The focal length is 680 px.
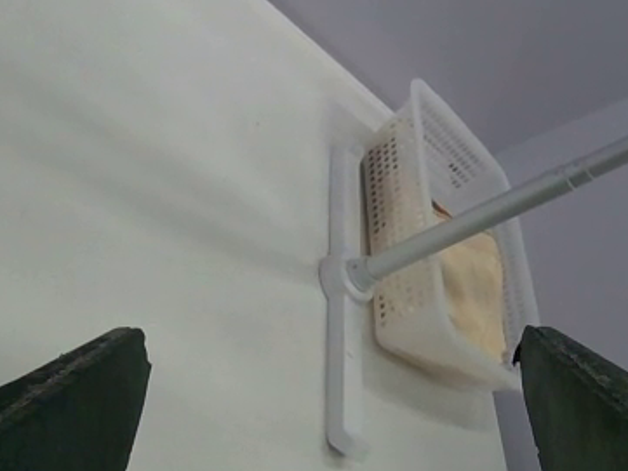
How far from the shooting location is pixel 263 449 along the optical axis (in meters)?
0.521

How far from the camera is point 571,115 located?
1.017 meters

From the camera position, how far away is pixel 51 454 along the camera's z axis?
0.348ft

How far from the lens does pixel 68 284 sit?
1.442 ft

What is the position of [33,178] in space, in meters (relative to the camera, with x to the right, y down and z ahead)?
(-0.179, -0.036, 0.450)

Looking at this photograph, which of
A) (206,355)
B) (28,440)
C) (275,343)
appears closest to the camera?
(28,440)

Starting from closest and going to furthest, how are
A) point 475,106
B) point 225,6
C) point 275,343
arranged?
point 275,343, point 225,6, point 475,106

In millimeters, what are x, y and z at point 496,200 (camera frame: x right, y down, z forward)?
(160, -30, 586)

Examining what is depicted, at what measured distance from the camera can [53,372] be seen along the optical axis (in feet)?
0.383

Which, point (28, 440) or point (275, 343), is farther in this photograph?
point (275, 343)

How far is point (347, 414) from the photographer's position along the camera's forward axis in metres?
0.591

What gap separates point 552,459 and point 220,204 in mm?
488

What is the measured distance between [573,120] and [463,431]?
0.520 meters

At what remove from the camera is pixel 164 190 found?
54.1 cm

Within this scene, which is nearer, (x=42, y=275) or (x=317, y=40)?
(x=42, y=275)

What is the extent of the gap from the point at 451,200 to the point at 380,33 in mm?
249

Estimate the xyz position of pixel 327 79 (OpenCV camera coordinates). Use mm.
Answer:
(18, -192, 850)

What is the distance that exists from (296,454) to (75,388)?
1.507ft

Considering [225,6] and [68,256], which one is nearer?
[68,256]

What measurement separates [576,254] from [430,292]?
0.409 m

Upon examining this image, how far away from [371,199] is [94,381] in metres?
0.672

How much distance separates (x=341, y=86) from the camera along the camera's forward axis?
87.7 centimetres

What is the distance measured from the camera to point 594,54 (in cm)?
91.1
